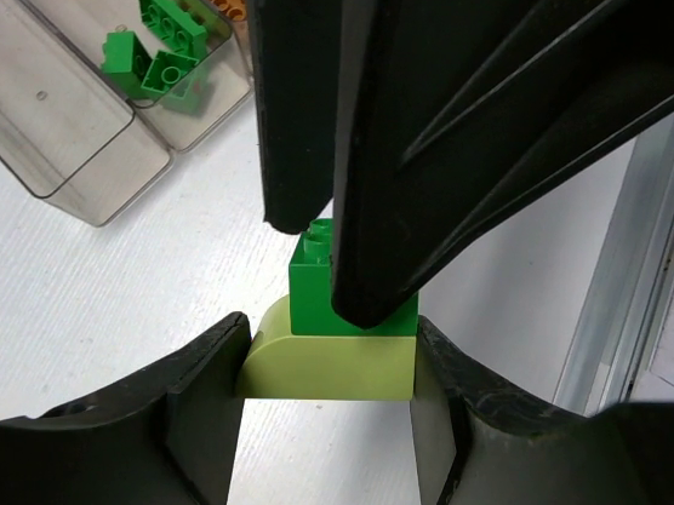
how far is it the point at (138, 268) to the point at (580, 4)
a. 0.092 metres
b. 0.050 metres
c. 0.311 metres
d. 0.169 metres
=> c
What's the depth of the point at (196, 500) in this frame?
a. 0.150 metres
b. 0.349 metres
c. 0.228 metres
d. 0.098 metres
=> d
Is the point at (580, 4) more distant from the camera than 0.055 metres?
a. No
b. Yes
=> b
